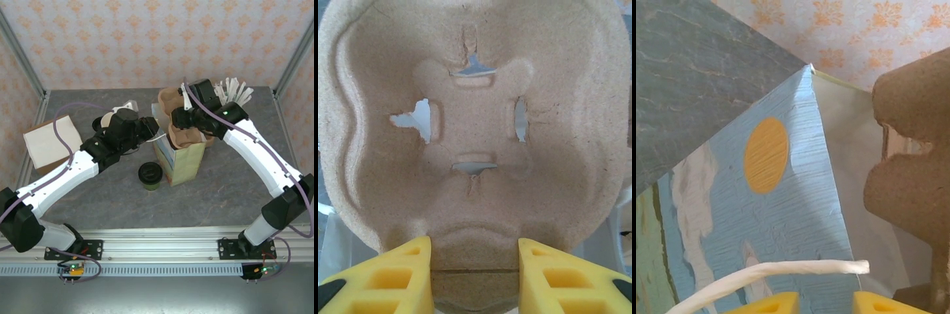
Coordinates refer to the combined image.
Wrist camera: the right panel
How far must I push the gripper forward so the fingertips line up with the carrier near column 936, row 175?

4 cm

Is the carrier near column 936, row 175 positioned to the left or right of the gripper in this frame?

Right

